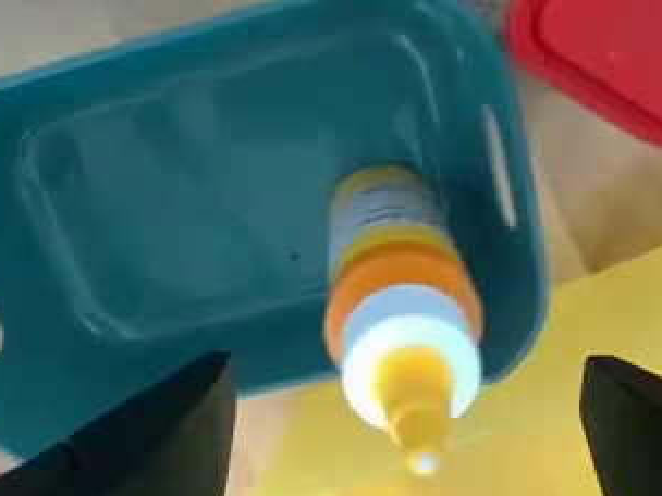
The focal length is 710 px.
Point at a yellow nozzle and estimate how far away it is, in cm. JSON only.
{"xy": [412, 386], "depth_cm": 12.8}
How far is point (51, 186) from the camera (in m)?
0.220
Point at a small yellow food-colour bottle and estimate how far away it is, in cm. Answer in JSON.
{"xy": [403, 316], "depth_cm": 13.6}
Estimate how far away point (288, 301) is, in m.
0.234
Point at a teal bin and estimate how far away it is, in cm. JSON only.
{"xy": [123, 175], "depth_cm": 22.0}
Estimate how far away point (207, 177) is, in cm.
22.1
